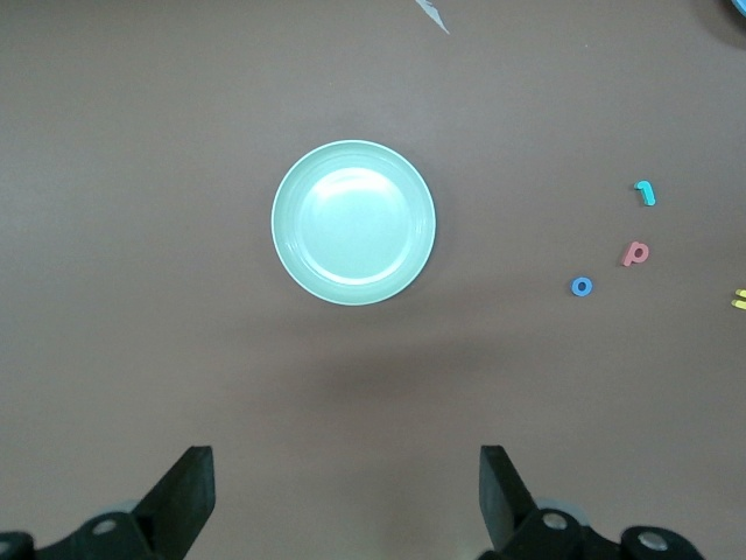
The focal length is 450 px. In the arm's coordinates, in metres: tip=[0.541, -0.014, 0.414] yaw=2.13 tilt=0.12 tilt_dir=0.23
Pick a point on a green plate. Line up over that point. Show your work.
Green plate: pixel (352, 223)
Spot straight below the gripper: (381, 267)
Offset right in the image ≈ -0.035 m
Offset up in the image ≈ 0.055 m
Image right, in the arm's axes = (cos(yaw), sin(yaw)) = (cos(2.13), sin(2.13)) = (-0.531, 0.848)
Image up, in the arm's axes = (-sin(yaw), cos(yaw)) = (-0.848, -0.531)
Move = offset right · image right + offset up · image up = -0.035 · (-0.531, 0.848) + 0.055 · (-0.848, -0.531) = (-0.028, -0.059) m
New position = tip + move = (0.541, -0.014) + (-0.028, -0.059) = (0.513, -0.073) m
Distance to move = √((-0.028)² + (-0.059)²) = 0.065 m
Already lined up (within 0.02 m)? 0.065 ≥ 0.02, so no
